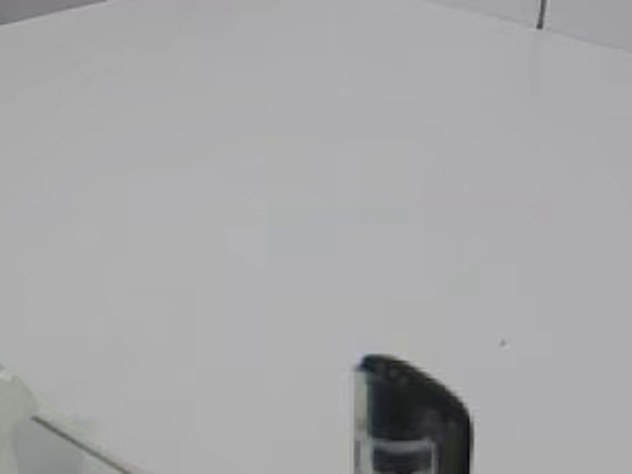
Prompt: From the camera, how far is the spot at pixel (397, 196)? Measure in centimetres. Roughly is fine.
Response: 63 centimetres

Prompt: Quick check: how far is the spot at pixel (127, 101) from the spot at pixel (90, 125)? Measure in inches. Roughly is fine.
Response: 2 inches

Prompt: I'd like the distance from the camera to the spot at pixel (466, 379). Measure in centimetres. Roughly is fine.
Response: 46 centimetres

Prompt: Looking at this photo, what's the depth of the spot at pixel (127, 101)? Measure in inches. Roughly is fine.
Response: 30 inches

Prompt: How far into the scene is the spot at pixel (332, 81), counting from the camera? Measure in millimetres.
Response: 811 millimetres

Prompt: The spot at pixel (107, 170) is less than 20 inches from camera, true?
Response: nope

